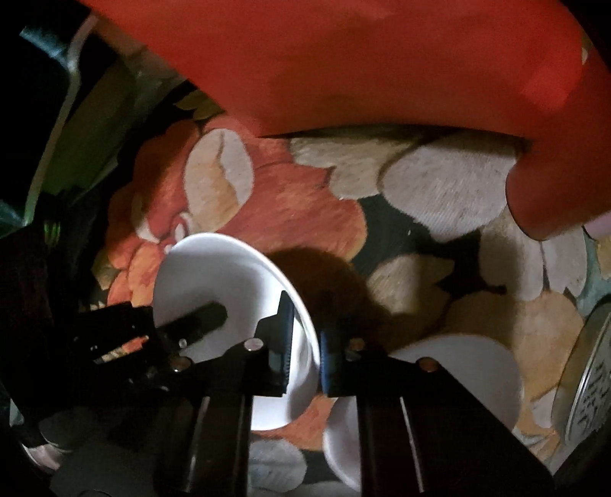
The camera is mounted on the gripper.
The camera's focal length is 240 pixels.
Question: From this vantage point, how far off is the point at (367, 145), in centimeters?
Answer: ~16 cm

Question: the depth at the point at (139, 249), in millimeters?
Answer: ~222 mm

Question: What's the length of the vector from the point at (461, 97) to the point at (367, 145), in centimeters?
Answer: ~8 cm

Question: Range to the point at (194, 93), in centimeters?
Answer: ~25 cm

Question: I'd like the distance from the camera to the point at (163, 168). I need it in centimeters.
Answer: ~23 cm

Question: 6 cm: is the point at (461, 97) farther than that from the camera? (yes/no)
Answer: yes

